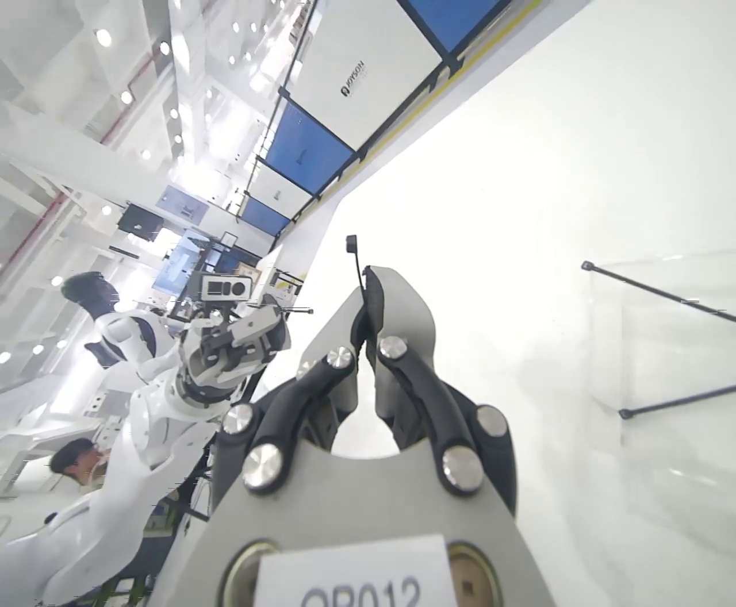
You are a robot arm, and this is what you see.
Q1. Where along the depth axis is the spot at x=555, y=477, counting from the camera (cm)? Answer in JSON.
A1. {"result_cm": 15.1}

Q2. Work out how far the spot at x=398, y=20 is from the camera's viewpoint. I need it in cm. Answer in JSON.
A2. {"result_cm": 179.8}

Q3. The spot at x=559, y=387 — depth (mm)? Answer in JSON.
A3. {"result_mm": 169}

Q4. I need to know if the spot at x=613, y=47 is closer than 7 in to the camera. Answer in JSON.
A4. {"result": false}

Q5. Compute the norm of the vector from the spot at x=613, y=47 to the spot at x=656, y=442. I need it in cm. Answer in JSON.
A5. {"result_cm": 34.7}

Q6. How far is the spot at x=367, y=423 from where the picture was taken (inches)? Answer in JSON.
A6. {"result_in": 12.0}

